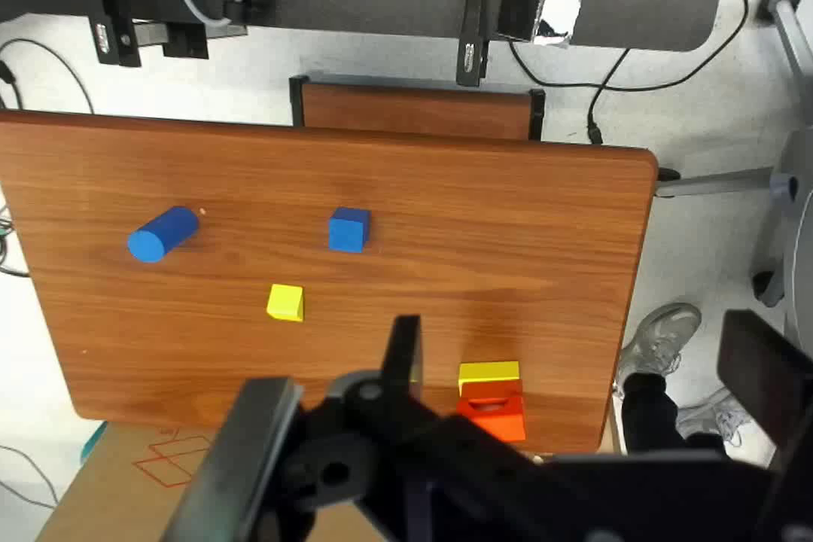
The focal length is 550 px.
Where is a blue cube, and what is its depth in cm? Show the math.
Position in the image: (351, 219)
Edge pixels: (346, 252), (350, 208)
Size in the image = √((350 − 346)² + (252 − 208)²) = 44 px
True size ≈ 3.8 cm
Distance = focal length × true size ÷ size in the image = 550 × 3.8 ÷ 44 = 47.5 cm
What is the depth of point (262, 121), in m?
1.22
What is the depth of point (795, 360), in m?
0.12
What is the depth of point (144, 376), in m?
0.61
